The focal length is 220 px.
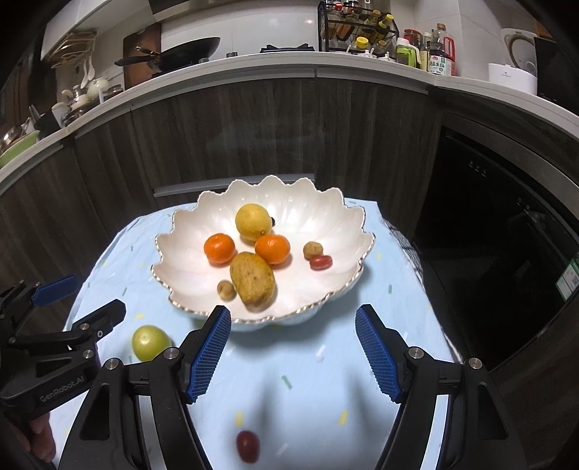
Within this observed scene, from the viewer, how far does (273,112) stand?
54.5 cm

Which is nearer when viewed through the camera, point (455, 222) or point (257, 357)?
point (257, 357)

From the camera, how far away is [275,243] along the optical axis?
28.5 centimetres

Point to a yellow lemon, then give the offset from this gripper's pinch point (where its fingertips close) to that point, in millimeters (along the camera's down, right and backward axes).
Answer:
(253, 221), offset (-75, -56, -181)

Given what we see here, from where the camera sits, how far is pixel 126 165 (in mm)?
602

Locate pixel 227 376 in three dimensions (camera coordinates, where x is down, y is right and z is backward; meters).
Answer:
(0.132, -0.067, -0.195)

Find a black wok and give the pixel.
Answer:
[184,51]

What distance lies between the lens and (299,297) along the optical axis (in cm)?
26.4

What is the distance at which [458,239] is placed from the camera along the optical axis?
20.76 inches

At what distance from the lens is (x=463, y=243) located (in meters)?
0.50

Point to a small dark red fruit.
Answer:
(248, 445)

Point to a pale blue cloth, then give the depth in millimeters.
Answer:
(311, 394), 180 millimeters

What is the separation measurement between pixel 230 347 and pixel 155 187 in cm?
70.8

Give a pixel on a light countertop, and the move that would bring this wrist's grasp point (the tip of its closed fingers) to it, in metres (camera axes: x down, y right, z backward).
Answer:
(253, 63), offset (-0.522, -0.103, -0.297)

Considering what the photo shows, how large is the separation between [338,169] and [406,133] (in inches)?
10.29

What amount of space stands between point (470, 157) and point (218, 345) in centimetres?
65.6

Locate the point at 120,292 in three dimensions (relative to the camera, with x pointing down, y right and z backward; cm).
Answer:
(6.8, -27.1, -26.9)

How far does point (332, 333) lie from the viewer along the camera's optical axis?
230 mm

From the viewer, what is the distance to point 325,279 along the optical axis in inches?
10.95

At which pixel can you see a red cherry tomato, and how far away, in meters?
(320, 262), 0.292 meters

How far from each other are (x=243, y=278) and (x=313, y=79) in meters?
0.56

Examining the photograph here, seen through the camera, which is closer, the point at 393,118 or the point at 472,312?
the point at 472,312

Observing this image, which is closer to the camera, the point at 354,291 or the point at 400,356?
the point at 400,356
